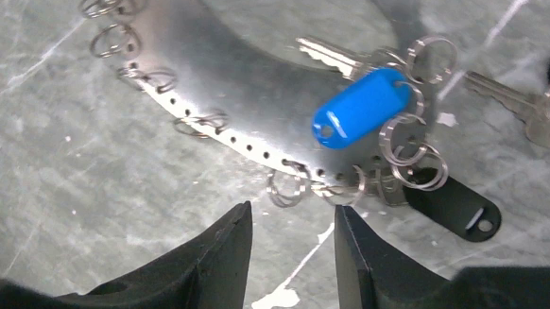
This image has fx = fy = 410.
Q: Could you work out how far sideways the hand has to go to line up with the blue tag in centimeters? Answer in JSON. Use signs: + is right.
A: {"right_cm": 3.2}
Q: What's the distance from my viewpoint to the blue tag in centimeters? Answer in JSON.
A: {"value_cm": 18.4}
